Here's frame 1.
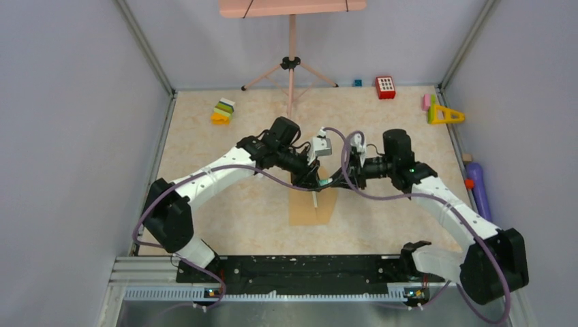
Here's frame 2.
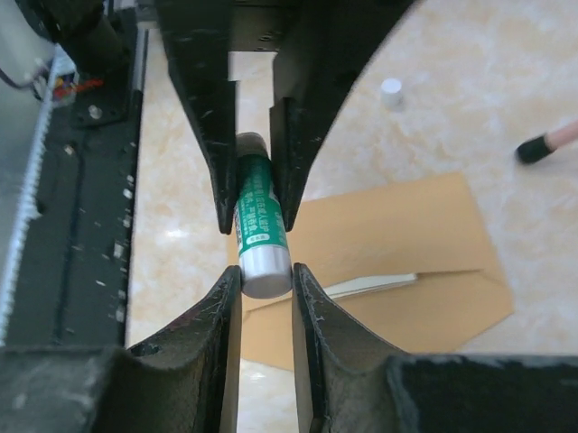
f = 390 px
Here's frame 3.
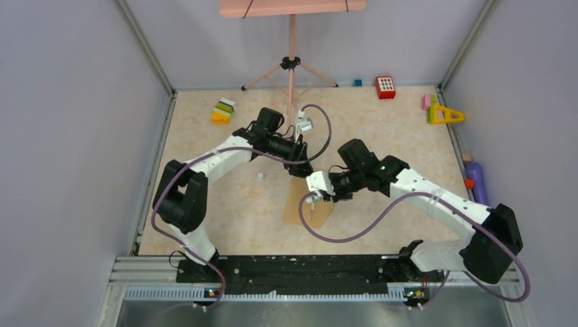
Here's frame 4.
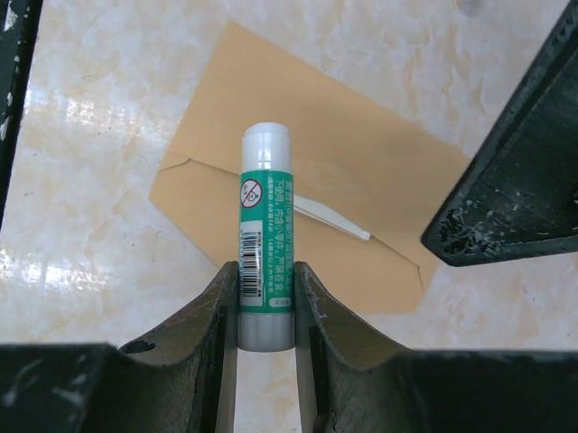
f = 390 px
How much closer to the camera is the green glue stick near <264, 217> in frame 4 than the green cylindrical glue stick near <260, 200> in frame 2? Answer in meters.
0.024 m
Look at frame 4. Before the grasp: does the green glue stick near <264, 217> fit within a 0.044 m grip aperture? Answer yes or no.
yes
